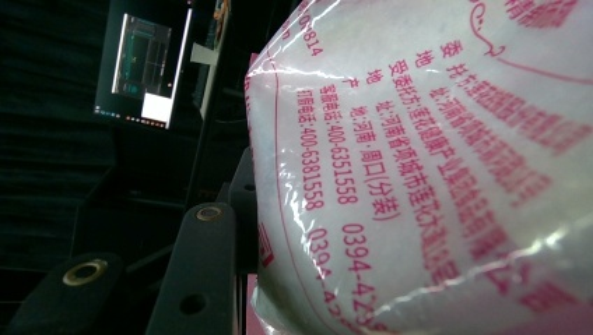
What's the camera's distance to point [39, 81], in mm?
It's roughly 1637 mm from the lens.
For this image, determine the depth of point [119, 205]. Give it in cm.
I'd say 151.8 cm.
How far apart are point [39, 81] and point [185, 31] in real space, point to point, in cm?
Somewhere around 86.8 cm.
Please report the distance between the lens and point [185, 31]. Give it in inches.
60.3 in.
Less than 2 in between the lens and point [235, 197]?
no
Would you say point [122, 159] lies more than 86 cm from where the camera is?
yes
